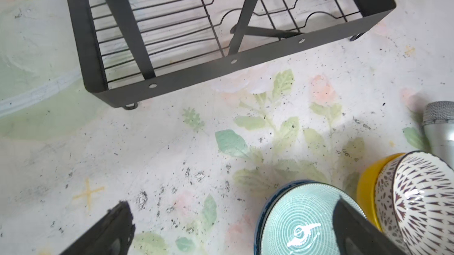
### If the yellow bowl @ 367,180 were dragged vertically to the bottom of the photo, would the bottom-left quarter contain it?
no

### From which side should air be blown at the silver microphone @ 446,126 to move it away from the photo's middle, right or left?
left

